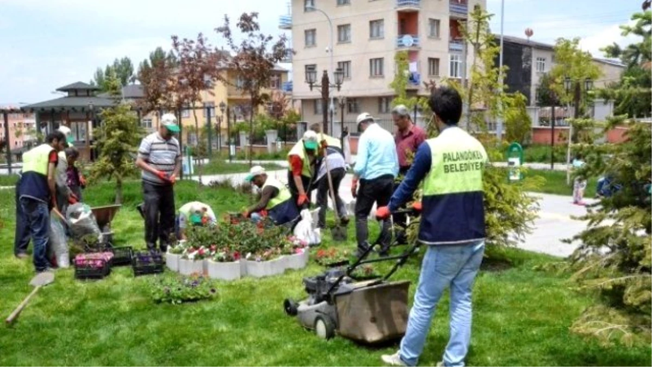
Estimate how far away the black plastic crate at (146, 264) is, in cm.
772.3
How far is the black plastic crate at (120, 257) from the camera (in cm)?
821.1
